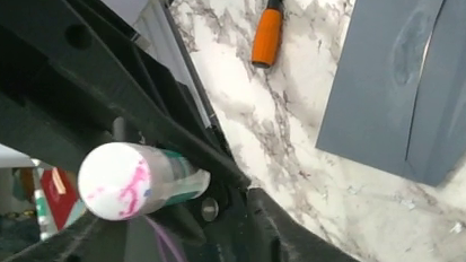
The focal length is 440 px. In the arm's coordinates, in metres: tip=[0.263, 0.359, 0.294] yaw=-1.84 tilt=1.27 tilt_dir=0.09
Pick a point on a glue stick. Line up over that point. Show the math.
Glue stick: at (128, 180)
Spot straight below the gripper: (188, 195)
Error right in the image ≈ 0.022 m (as if seen from straight overhead; perspective puts the point's pixel left of the landing spot)
Error up in the image ≈ -0.001 m
Image right, in the arm's axes = (cos(yaw), sin(yaw)) = (cos(-1.84), sin(-1.84)) = (-0.266, -0.964)
Image up, in the arm's axes = (-sin(yaw), cos(yaw)) = (0.964, -0.266)
Move = error right · image right + error up · image up = 0.022 · (-0.266, -0.964) + (-0.001) · (0.964, -0.266) = (-0.007, -0.021) m
Goal = tip + move = (0.263, 0.359) + (-0.007, -0.021) = (0.256, 0.338) m
Distance to move = √((-0.007)² + (-0.021)²) = 0.022 m
Lined up already (within 0.02 m)? 0.022 ≥ 0.02, so no
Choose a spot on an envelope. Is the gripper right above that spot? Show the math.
Envelope: at (443, 38)
Spot straight below the gripper: (188, 195)
Error right in the image ≈ -0.006 m (as if seen from straight overhead; perspective puts the point's pixel right of the landing spot)
Error up in the image ≈ 0.147 m
Image right, in the arm's axes = (cos(yaw), sin(yaw)) = (cos(-1.84), sin(-1.84)) = (-0.266, -0.964)
Image up, in the arm's axes = (-sin(yaw), cos(yaw)) = (0.964, -0.266)
Move = error right · image right + error up · image up = -0.006 · (-0.266, -0.964) + 0.147 · (0.964, -0.266) = (0.143, -0.033) m
Goal = tip + move = (0.263, 0.359) + (0.143, -0.033) = (0.406, 0.326) m
Distance to move = √(0.143² + (-0.033)²) = 0.147 m
Lined up (within 0.02 m)? 0.147 ≥ 0.02, so no
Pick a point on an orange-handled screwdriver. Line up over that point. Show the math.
Orange-handled screwdriver: at (267, 35)
Spot straight below the gripper: (188, 195)
Error right in the image ≈ -0.180 m (as if seen from straight overhead; perspective puts the point's pixel right of the landing spot)
Error up in the image ≈ 0.211 m
Image right, in the arm's axes = (cos(yaw), sin(yaw)) = (cos(-1.84), sin(-1.84)) = (-0.266, -0.964)
Image up, in the arm's axes = (-sin(yaw), cos(yaw)) = (0.964, -0.266)
Move = error right · image right + error up · image up = -0.180 · (-0.266, -0.964) + 0.211 · (0.964, -0.266) = (0.251, 0.117) m
Goal = tip + move = (0.263, 0.359) + (0.251, 0.117) = (0.514, 0.476) m
Distance to move = √(0.251² + 0.117²) = 0.277 m
Lined up already (within 0.02 m)? 0.277 ≥ 0.02, so no
